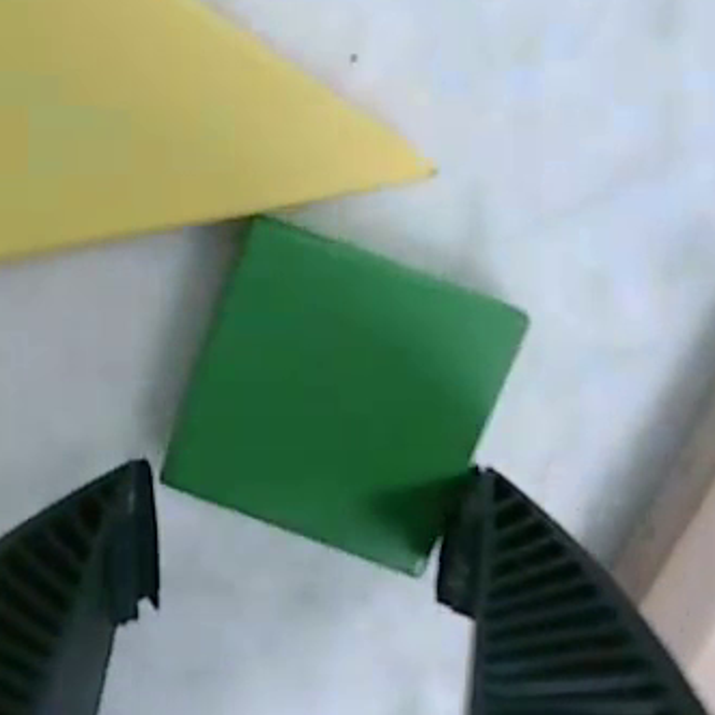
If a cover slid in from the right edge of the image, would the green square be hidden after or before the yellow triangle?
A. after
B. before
B.

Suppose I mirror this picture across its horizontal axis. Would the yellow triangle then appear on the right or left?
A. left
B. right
A.

